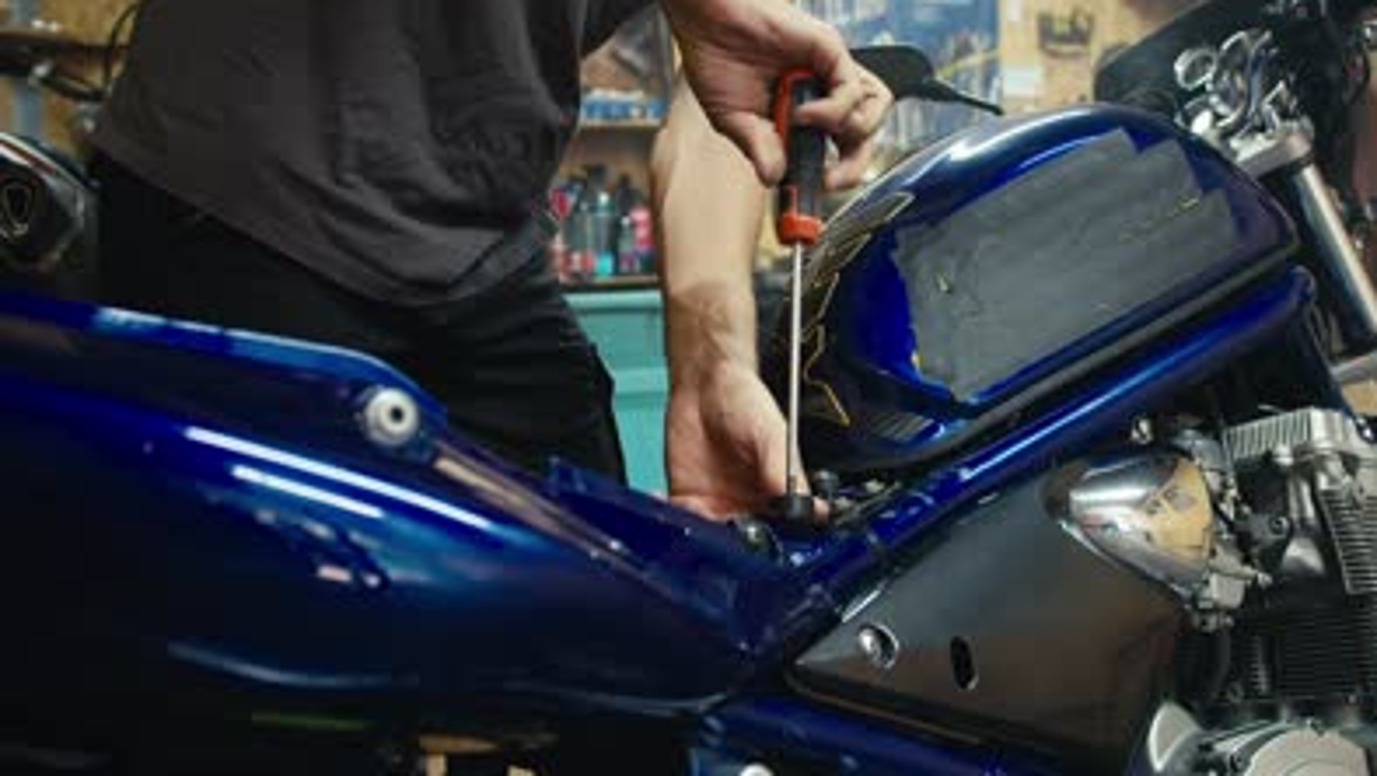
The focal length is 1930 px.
Which lies at a shorter distance from the camera: the screwdriver or the plastic bottle at x=602, y=221? Answer: screwdriver
Compute the depth of point x=326, y=477 in camera coordinates. [meters] Number only. Answer: 1.00
Give the depth of point x=1197, y=64 relative to the camera. [meters] Number only. Answer: 1.79
What's the camera depth reading for the screwdriver shaft, in meters? Number only. Answer: 1.29
